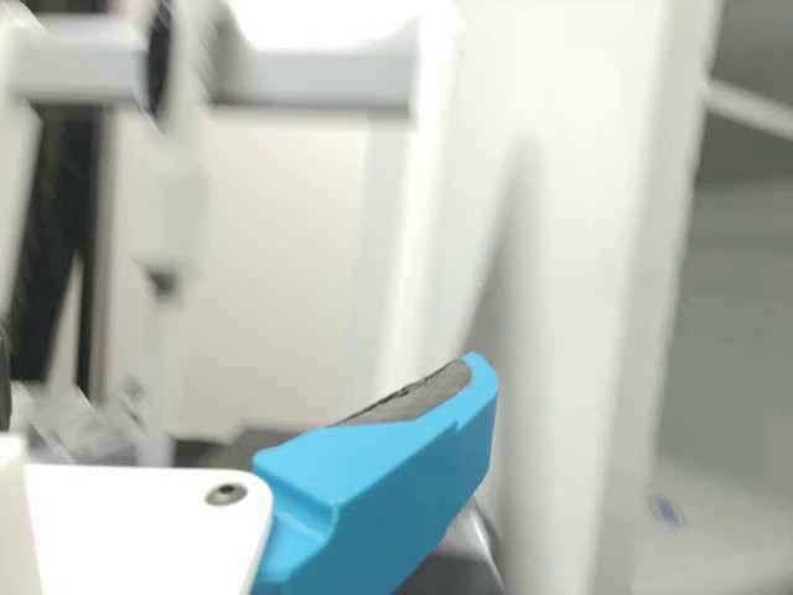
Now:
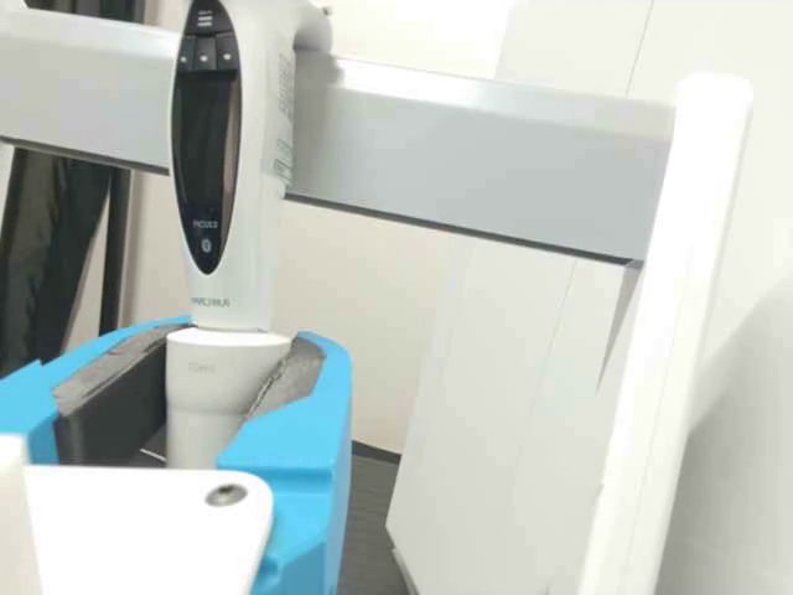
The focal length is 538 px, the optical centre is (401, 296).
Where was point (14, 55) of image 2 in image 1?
[35, 35]
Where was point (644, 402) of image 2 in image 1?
[420, 161]
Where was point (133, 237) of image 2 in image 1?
[106, 279]
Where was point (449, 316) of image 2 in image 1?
[368, 256]
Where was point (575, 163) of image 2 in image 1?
[374, 46]
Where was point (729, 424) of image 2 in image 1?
[511, 218]
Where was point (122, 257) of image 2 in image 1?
[96, 297]
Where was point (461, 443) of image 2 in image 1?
[383, 338]
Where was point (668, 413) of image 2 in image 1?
[432, 163]
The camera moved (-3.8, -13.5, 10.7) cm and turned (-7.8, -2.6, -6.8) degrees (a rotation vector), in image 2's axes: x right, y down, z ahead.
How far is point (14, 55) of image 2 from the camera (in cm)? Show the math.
Same point in image 1: (35, 35)
Lens distortion: small
Corrected for the turn = (35, 35) rotated by (7.8, 2.6, 6.8) degrees = (80, -97)
Disparity in y = -97 - 55 = -152 px
Pixels from centre = -97 - 296 = -393 px
Depth = (focal length * move down - pixels from centre * move ahead) / disparity = (538 * (-13.5) - (-393) * 10.7) / (-152) = (-7263 - (-4205.1)) / (-152) = -3057.9 / (-152) = 20.1 cm
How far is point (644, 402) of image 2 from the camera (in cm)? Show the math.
Same point in image 1: (420, 161)
Lens distortion: small
Corrected for the turn = (420, 161) rotated by (7.8, 2.6, 6.8) degrees = (467, 84)
Disparity in y = 84 - 402 = -318 px
Pixels from centre = 84 - 296 = -212 px
Depth = (focal length * move down - pixels from centre * move ahead) / disparity = (538 * (-13.5) - (-212) * 10.7) / (-318) = (-7263 - (-2268.4)) / (-318) = -4994.6 / (-318) = 15.7 cm
